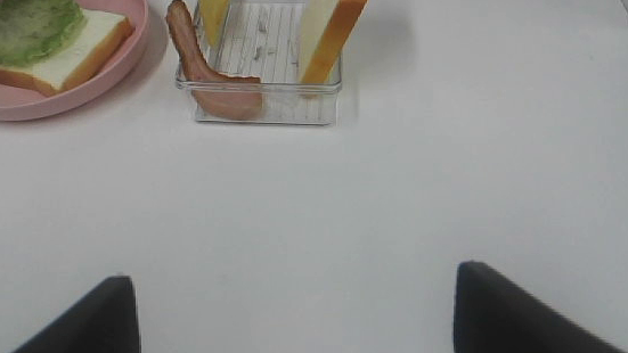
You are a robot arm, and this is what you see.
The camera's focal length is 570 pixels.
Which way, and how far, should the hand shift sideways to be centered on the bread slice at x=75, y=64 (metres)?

0.18 m to the left.

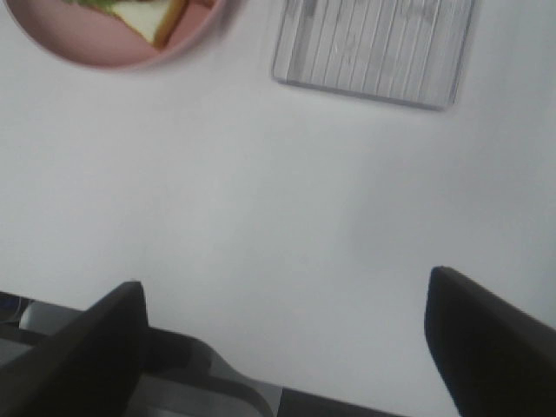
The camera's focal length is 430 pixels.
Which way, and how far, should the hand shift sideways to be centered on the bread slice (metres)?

0.09 m to the left.

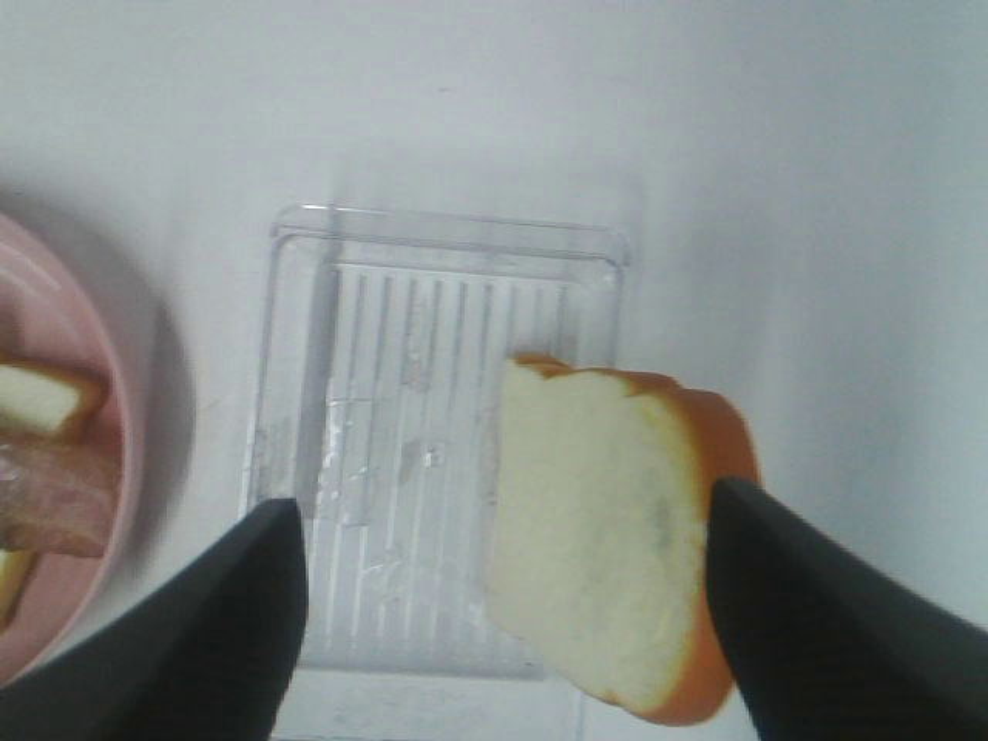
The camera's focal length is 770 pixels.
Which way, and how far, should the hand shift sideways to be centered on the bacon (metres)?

0.16 m to the left.

